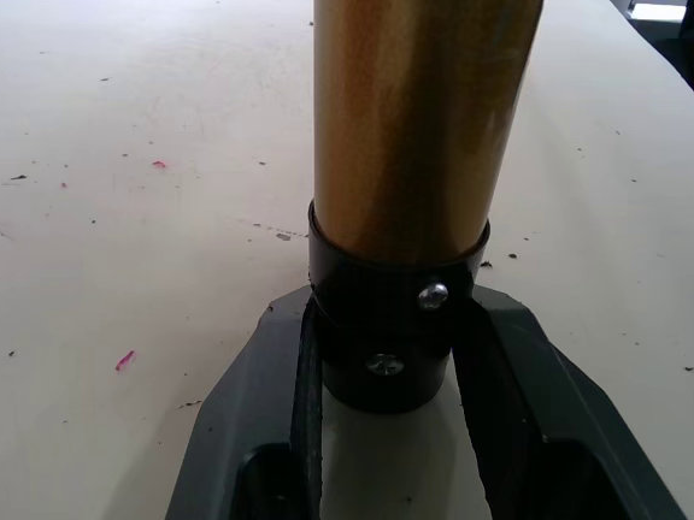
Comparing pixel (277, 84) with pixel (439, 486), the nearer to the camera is pixel (439, 486).
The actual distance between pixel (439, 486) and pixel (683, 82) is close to 23.8 cm.
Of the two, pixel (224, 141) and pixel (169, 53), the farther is pixel (169, 53).
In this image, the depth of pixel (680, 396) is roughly 10.5 cm.
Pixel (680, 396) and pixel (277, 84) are 17.9 cm apart.
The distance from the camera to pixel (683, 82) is 22.9 cm.
